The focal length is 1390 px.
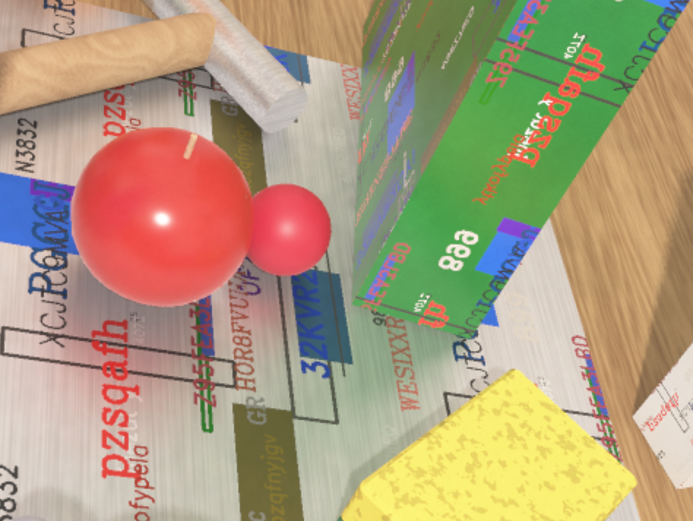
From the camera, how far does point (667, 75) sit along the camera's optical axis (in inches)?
32.46

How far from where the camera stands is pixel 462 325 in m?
0.593

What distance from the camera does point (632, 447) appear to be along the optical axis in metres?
0.590

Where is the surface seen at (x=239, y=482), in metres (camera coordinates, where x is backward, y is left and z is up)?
(-0.501, 0.039, -0.080)

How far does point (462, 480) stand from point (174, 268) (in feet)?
0.428

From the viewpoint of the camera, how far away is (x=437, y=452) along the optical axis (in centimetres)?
50.7

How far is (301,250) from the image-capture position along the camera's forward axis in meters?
0.560

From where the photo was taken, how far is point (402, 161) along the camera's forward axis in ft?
1.876

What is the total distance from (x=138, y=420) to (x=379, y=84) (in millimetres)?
228

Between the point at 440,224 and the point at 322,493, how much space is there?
11.9 cm

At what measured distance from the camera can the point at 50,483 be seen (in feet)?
1.550

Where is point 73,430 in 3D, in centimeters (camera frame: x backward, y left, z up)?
(-49.1, 9.6, -6.0)

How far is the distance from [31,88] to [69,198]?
1.96 inches

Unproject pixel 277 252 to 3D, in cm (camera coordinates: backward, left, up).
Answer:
(-55.9, 2.8, 0.3)

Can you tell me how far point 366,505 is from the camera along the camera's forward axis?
0.485 meters

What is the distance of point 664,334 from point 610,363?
0.044 meters

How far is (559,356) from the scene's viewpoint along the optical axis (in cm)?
61.3
